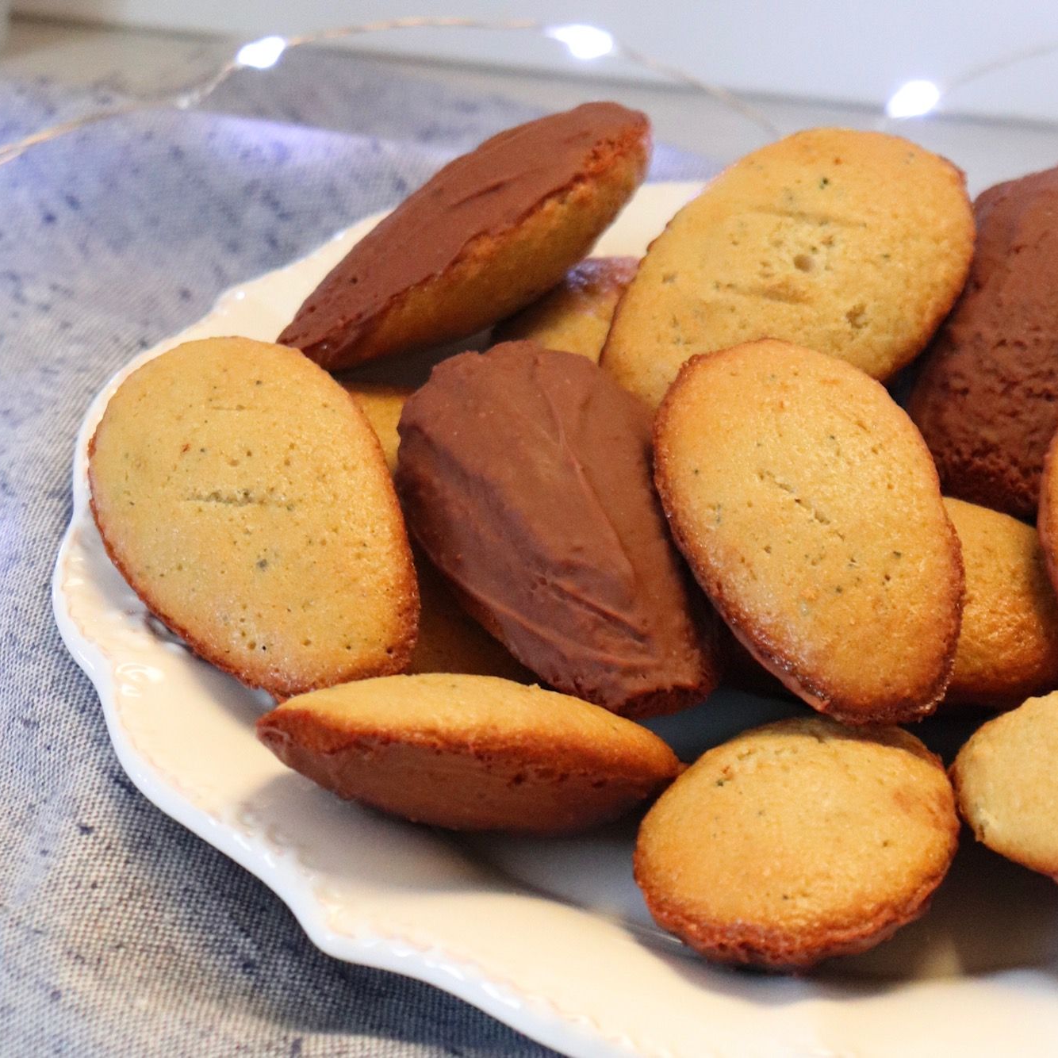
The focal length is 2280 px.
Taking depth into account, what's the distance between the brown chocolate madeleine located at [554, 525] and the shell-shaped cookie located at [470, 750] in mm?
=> 53
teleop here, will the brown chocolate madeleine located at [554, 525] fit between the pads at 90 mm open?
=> yes
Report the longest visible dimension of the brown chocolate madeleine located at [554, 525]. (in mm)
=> 74
